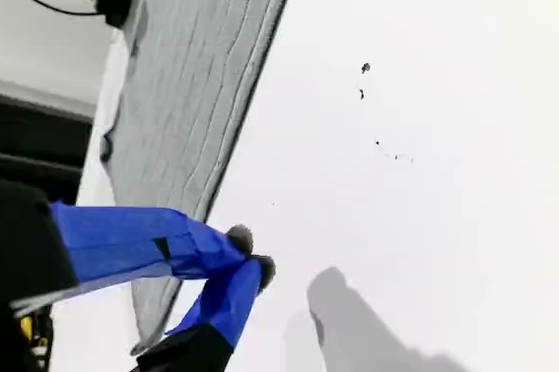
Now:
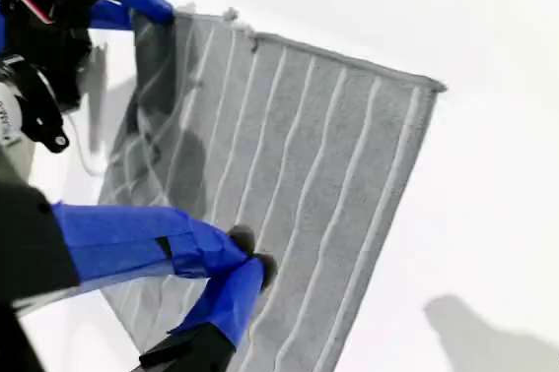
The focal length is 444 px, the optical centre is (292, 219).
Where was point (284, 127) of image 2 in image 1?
out of view
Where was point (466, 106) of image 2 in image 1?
out of view
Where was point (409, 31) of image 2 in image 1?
out of view
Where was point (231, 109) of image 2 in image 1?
out of view
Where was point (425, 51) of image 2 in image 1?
out of view
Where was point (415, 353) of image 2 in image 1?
[262, 128]
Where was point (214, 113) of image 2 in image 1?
out of view
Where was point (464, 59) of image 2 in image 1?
out of view
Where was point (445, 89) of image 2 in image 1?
out of view
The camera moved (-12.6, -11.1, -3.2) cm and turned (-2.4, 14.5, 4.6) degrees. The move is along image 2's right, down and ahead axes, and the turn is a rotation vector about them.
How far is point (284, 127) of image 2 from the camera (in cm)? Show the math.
Match in image 1: out of view, so can't triangulate
Depth ≈ 26.7 cm
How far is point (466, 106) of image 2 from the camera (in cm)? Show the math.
Match in image 1: out of view, so can't triangulate
Depth ≈ 19.8 cm
